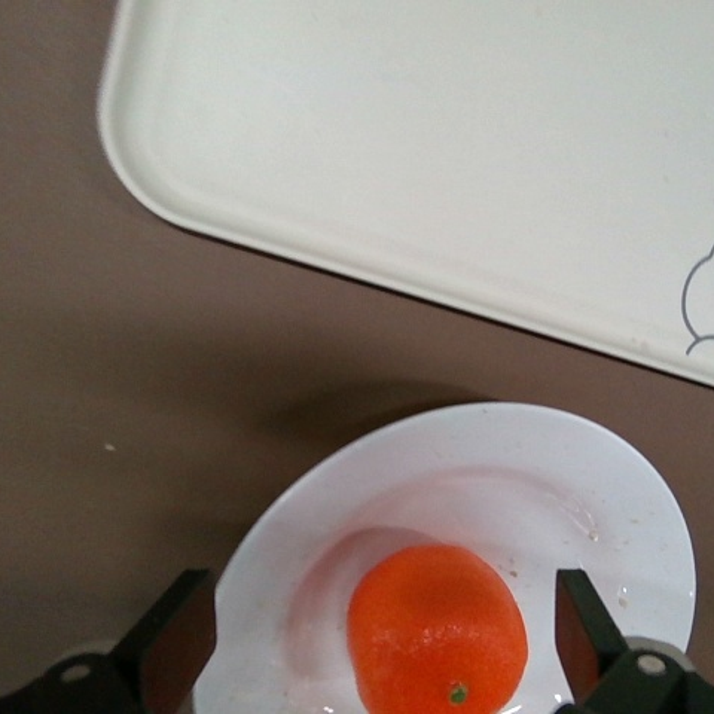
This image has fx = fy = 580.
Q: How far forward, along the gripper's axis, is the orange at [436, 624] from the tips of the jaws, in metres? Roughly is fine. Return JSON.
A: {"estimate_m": 0.05}
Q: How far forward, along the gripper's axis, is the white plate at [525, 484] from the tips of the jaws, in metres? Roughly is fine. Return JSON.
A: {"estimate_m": 0.09}
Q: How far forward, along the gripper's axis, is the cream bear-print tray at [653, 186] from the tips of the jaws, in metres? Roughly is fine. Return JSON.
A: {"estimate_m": 0.10}
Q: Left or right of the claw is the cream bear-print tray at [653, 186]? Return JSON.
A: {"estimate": "right"}
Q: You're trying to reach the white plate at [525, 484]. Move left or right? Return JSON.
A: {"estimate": "right"}
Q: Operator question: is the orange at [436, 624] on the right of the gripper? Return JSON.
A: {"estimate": true}
